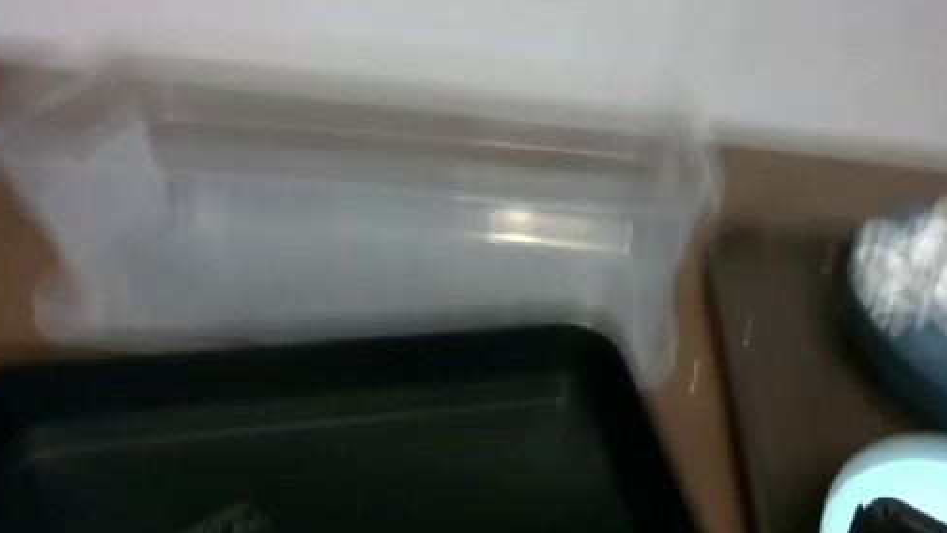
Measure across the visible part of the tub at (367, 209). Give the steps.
Actual size: about 29.7 cm
Edges: (18, 195), (687, 244)
Size in pixels = sqrt((687 - 18)^2 + (244 - 195)^2) = 671 px
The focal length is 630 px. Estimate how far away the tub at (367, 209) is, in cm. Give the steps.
Depth = focal length * actual size / size in pixels = 630 * 29.7 / 671 = 27.9 cm
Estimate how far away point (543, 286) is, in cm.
32.2
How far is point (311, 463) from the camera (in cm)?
26.6
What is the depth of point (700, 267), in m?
0.412
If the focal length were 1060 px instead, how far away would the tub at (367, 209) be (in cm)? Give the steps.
Depth = focal length * actual size / size in pixels = 1060 * 29.7 / 671 = 46.9 cm
